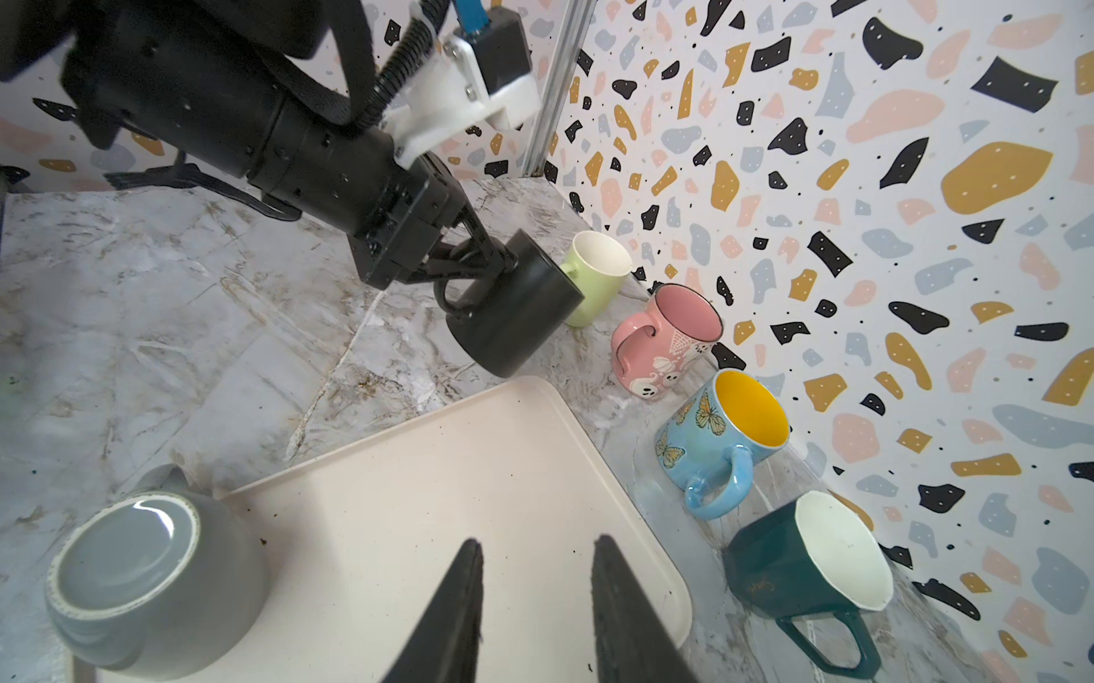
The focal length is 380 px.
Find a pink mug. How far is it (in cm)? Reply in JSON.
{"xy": [666, 335], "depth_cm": 41.8}
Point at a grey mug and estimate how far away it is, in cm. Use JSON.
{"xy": [157, 581], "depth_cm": 17.7}
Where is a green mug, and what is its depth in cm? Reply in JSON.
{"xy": [587, 268], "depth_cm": 45.9}
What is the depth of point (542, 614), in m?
0.309
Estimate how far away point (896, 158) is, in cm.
40.9
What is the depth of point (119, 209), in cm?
42.0
